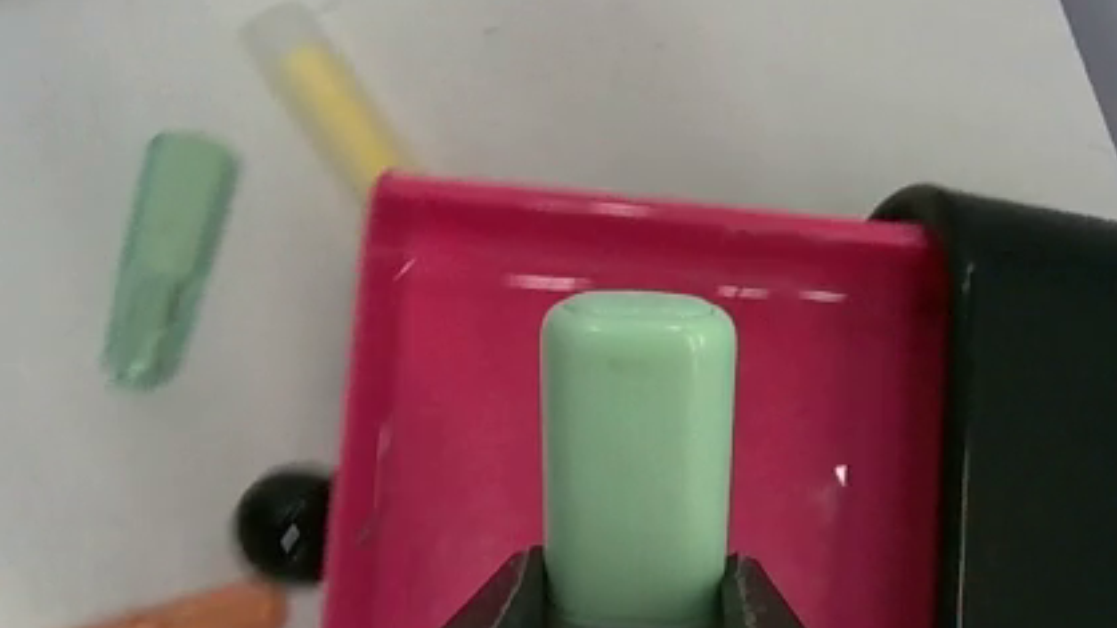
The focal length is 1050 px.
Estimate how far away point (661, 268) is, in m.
0.274
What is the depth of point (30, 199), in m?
0.341
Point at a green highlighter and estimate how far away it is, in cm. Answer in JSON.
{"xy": [185, 188], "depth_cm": 34.7}
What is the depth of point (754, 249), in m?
0.269
